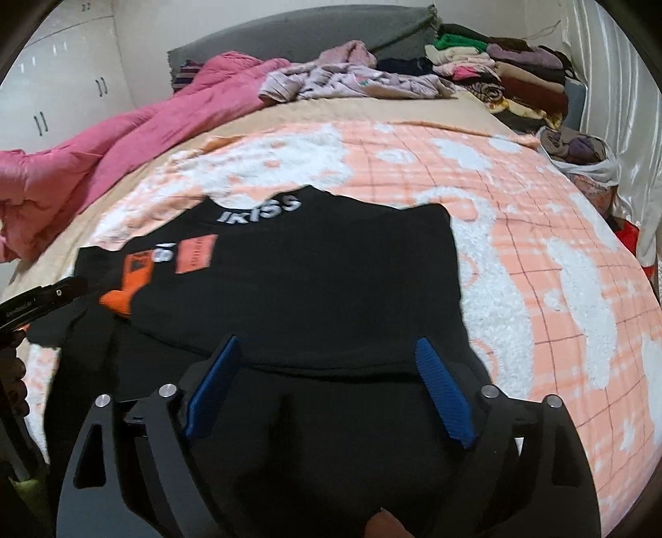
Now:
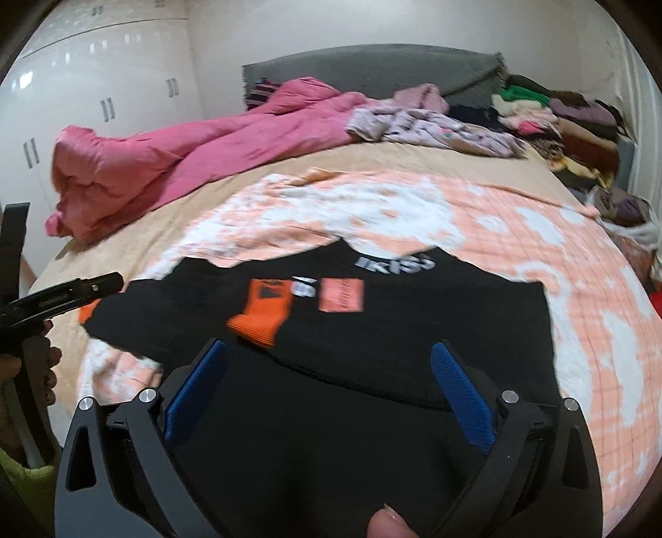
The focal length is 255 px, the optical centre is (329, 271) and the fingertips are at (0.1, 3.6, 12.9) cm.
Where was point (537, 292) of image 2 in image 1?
[436, 218]
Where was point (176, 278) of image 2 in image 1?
[78, 270]
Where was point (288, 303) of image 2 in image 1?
[149, 272]
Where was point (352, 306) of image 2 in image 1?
[201, 263]
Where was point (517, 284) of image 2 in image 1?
[405, 212]
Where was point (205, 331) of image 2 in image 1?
[90, 312]
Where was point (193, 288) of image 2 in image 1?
[91, 276]
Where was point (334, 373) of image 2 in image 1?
[173, 335]
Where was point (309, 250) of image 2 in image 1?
[177, 217]
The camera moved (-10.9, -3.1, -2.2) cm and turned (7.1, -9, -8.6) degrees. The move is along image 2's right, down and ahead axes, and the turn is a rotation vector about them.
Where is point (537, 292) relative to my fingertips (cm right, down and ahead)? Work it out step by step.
Match in image 1: (436, 218)
Lens distortion: too large to triangulate
Estimated depth ≈ 21.8 cm
Right of the camera ≈ 23.9 cm
Down from the camera ≈ 2.4 cm
Offset = (right, down, depth) - fingertips = (23.9, 2.4, 21.8) - (0.1, 3.6, 12.9) = (23.8, -1.2, 8.9) cm
Between the fingers? no
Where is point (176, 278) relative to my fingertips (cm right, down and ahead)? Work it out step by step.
Match in image 1: (78, 270)
Lens distortion: too large to triangulate
Estimated depth ≈ 29.6 cm
Right of the camera ≈ -20.3 cm
Down from the camera ≈ 0.9 cm
Offset = (right, down, depth) - fingertips = (-20.3, 0.9, 29.6) - (0.1, 3.6, 12.9) = (-20.4, -2.7, 16.7) cm
Between the fingers? no
